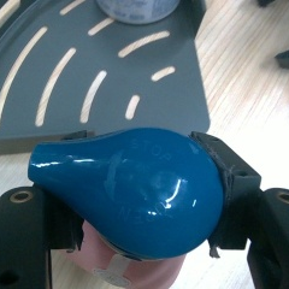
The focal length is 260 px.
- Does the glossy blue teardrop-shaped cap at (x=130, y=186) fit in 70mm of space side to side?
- yep
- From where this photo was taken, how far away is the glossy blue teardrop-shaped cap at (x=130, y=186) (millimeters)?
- About 74mm.
